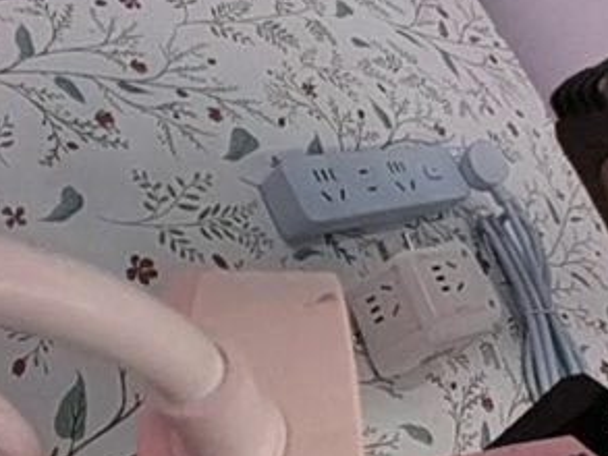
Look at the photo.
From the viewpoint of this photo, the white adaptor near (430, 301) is 37.2 cm away.
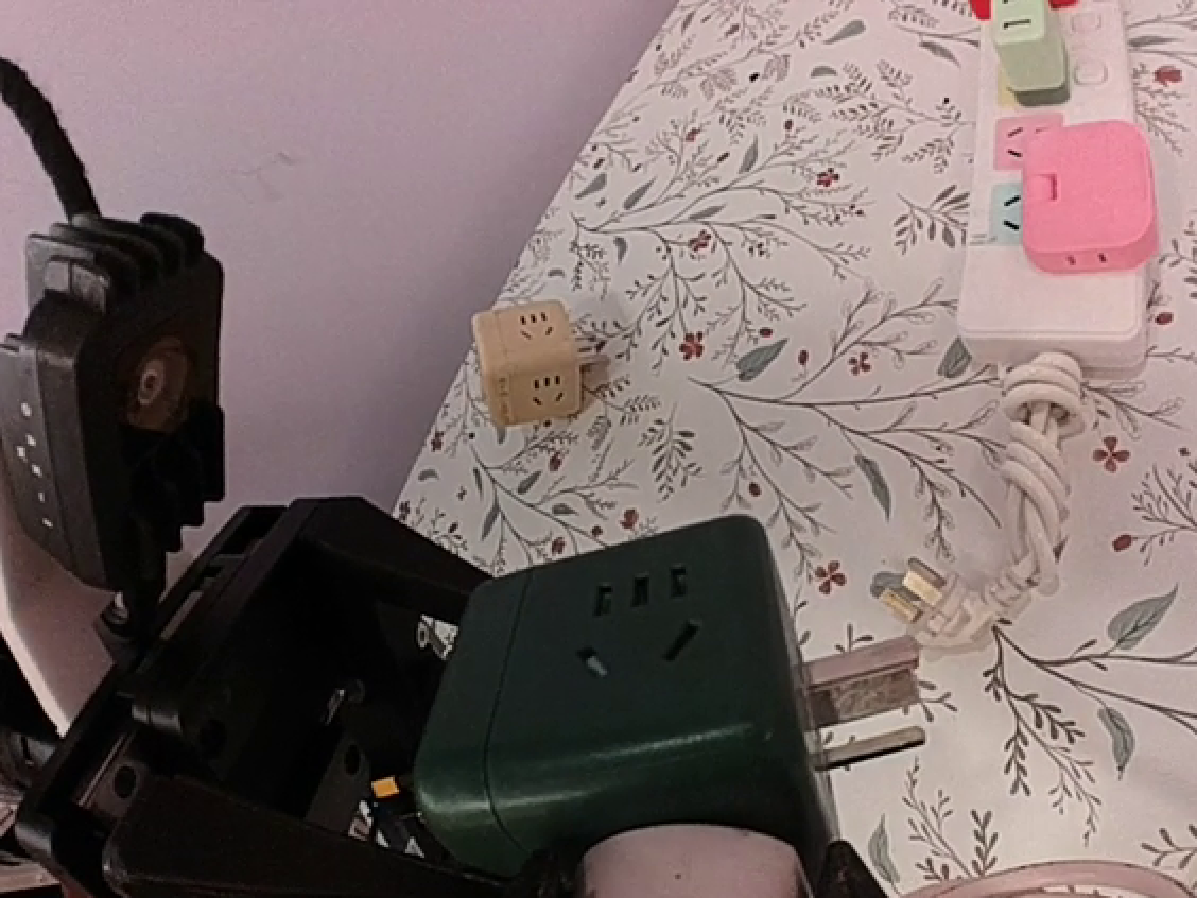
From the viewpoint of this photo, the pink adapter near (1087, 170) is 23.4 cm away.
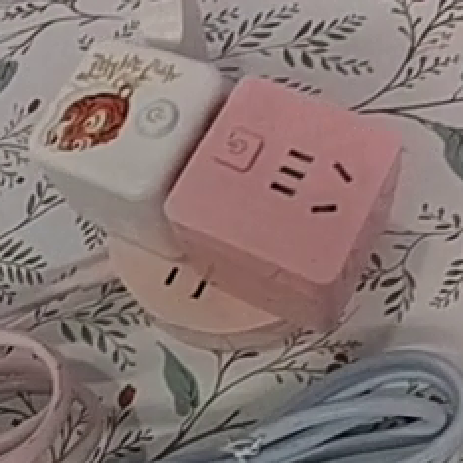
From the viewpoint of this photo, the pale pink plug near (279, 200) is 20.4 cm away.
